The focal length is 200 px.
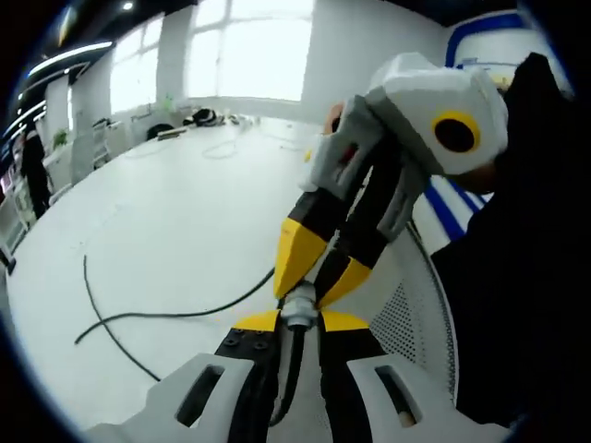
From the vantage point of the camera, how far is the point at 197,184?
0.608 meters

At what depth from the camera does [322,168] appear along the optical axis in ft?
0.329

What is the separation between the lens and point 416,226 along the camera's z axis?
6.085 feet

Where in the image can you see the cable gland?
(299,307)

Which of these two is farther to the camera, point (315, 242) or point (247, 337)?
point (315, 242)

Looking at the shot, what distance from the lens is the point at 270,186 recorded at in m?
0.655

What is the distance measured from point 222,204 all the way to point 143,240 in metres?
0.253

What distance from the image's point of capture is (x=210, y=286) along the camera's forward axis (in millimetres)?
335

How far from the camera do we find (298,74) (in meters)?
1.765

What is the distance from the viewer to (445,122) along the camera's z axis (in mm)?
66

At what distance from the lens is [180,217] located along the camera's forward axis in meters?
0.468

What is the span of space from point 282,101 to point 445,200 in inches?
79.51

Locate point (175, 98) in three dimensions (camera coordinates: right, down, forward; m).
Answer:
(-1.773, -1.799, 2.002)

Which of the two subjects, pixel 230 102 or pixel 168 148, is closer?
pixel 168 148

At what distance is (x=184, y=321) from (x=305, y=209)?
0.315 metres

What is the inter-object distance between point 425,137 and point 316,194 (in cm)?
7.3

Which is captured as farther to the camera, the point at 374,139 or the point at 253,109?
the point at 253,109

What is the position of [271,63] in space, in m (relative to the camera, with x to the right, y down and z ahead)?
(-0.311, -1.856, 1.711)
